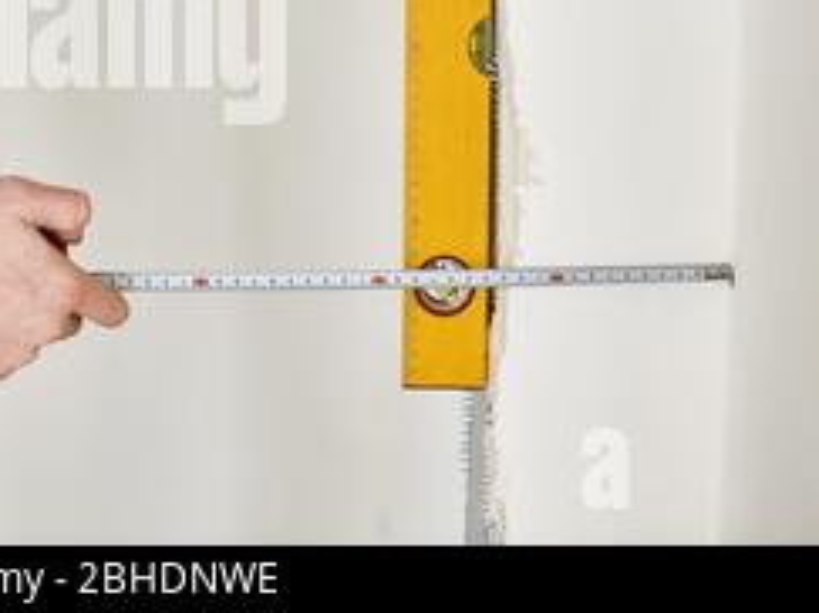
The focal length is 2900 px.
Test: the measuring tape width greater than 0.03 m?
=> nope
Measure the straight-line distance from the yellow spirit level at 453,31 to the measuring tape at 426,287.
=> around 0.16 m
